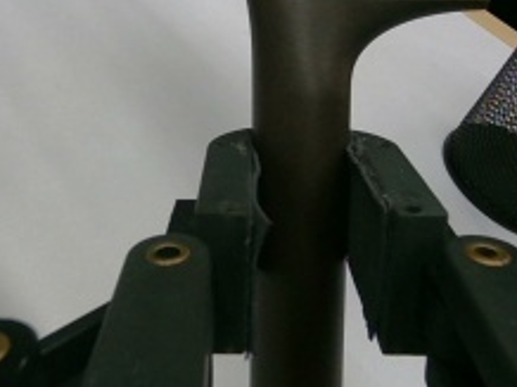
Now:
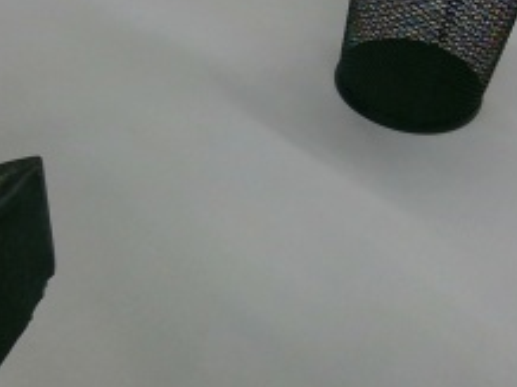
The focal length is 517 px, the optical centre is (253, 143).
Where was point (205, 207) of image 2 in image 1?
hidden
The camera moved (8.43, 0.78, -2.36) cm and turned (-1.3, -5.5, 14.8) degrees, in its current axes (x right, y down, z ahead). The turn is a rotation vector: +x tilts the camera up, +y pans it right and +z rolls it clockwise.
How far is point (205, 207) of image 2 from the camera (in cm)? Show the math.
Same point in image 1: hidden, so can't triangulate
Depth by eye ~ 22.7 cm
